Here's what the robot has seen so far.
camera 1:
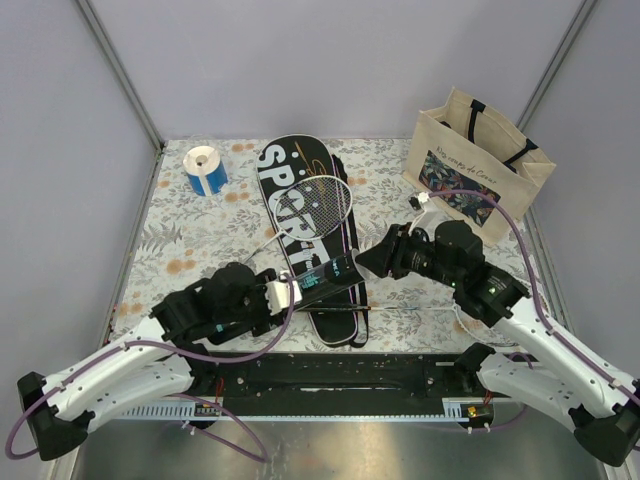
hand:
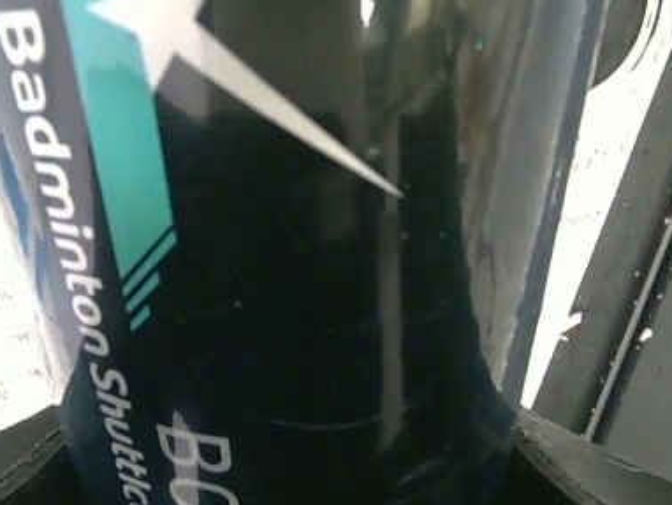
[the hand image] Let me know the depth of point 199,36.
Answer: 54 mm
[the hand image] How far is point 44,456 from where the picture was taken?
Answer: 89 mm
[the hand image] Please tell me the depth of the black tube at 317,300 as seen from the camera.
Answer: 64 mm
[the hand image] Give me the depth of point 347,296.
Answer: 64 mm
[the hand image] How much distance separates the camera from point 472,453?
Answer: 80 mm
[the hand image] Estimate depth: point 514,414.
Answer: 92 mm
